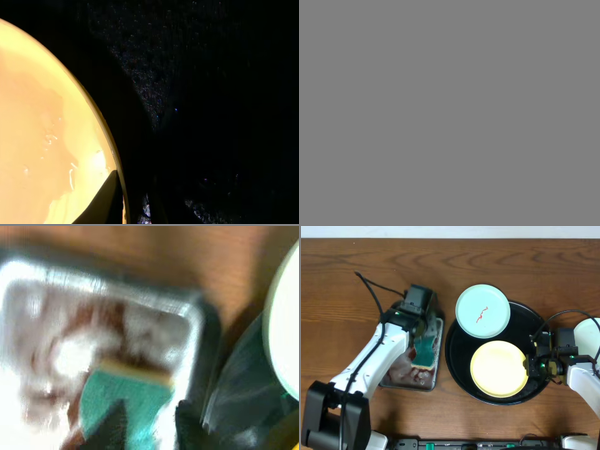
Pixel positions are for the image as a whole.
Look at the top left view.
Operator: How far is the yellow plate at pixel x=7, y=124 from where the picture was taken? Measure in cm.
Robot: 11.4 cm
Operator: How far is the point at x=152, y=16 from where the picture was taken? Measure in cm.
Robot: 8.7 cm
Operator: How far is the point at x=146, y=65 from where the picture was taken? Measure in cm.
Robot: 9.1 cm
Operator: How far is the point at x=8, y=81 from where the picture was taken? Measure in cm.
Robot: 11.0 cm
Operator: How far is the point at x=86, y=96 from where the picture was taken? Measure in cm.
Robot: 9.9 cm
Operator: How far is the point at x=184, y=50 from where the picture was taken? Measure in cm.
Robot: 8.6 cm
